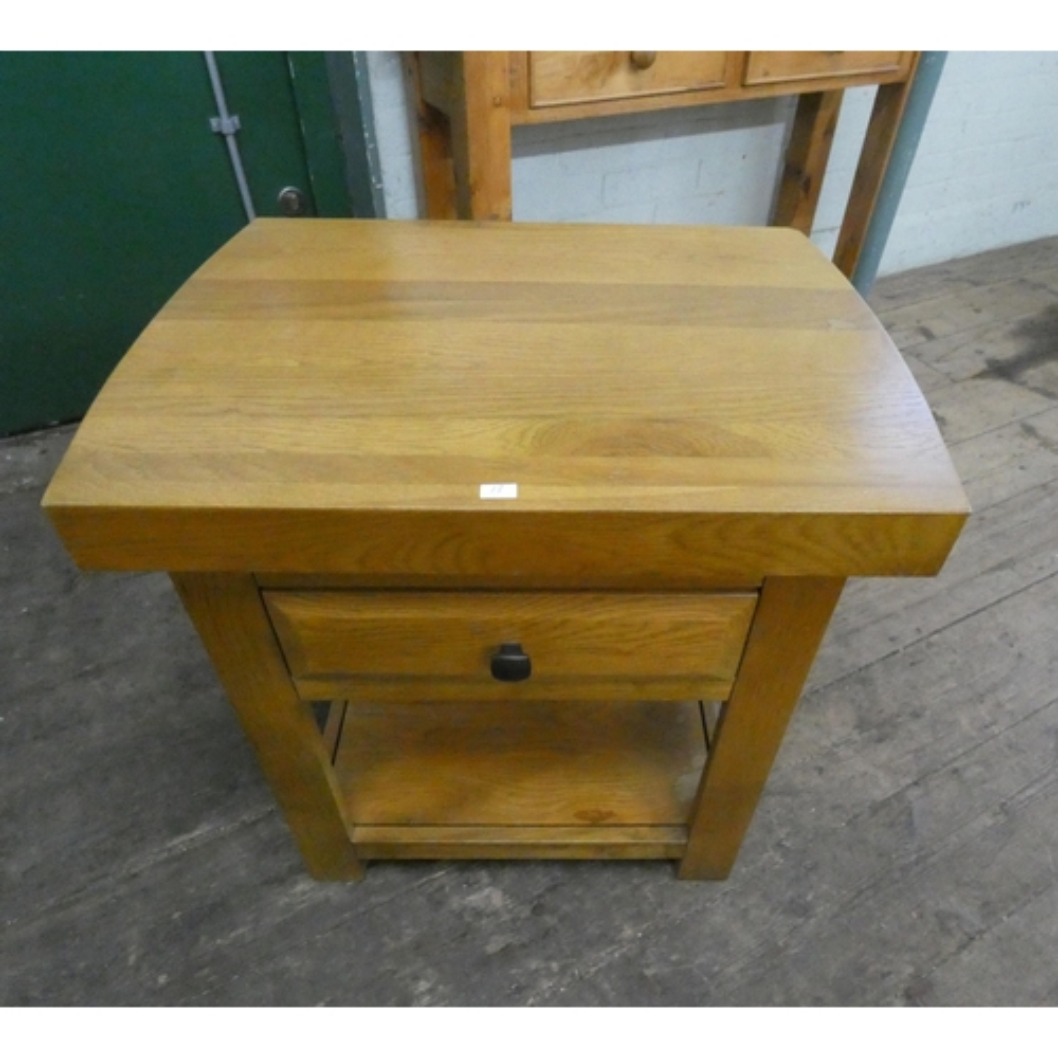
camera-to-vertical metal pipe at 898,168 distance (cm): 179.9
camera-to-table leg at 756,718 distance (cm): 88.6
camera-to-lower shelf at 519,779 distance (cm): 111.1
